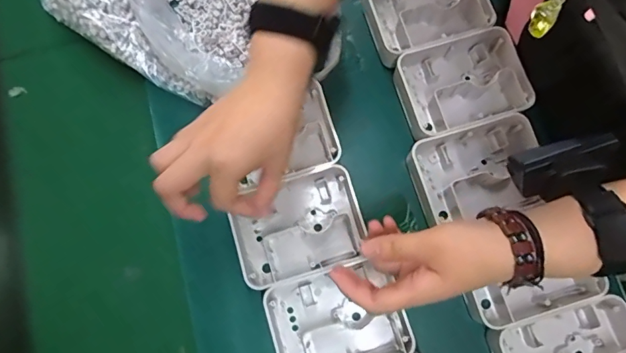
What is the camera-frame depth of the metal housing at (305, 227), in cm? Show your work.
Edges: (235, 245), (360, 209)
Actual size across the line of sight ~ 13.5 cm
Apparent size = sqrt((360 - 235)**2 + (245 - 209)**2) = 130 px
Focal length ~ 440 px
Depth = focal length * actual size / apparent size = 440 * 13.5 / 130 = 45.7 cm
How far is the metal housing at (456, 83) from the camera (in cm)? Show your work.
Edges: (400, 100), (521, 64)
Actual size across the line of sight ~ 14.0 cm
Apparent size = sqrt((521 - 400)**2 + (100 - 64)**2) = 126 px
Depth = focal length * actual size / apparent size = 440 * 14.0 / 126 = 48.9 cm
